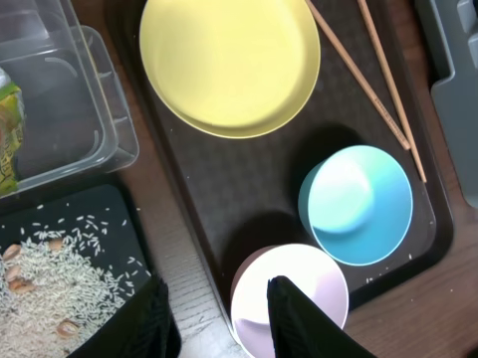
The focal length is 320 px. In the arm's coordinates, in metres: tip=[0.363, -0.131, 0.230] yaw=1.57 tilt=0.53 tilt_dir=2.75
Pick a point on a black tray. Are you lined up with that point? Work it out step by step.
Black tray: pixel (235, 177)
Where the gripper would land: (160, 219)
Error right in the image ≈ 0.077 m
Error up in the image ≈ 0.044 m
Image right, in the arm's axes = (cos(yaw), sin(yaw)) = (cos(1.57), sin(1.57)) = (0.001, 1.000)
Image up, in the arm's axes = (-sin(yaw), cos(yaw)) = (-1.000, 0.001)
Move = error right × image right + error up × image up = 0.077 × (0.001, 1.000) + 0.044 × (-1.000, 0.001) = (-0.044, 0.077) m
Target = tip + move = (0.363, -0.131) + (-0.044, 0.077) = (0.319, -0.054) m
Length of the move = √((-0.044)² + 0.077²) = 0.089 m
Lined up (within 0.02 m)? 0.089 ≥ 0.02, so no
